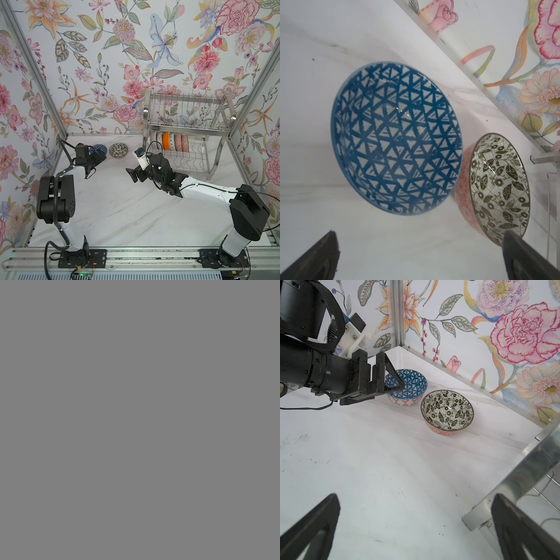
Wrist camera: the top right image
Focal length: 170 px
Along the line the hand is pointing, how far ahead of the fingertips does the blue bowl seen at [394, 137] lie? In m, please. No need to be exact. 0.10
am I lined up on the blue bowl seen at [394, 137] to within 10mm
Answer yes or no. No
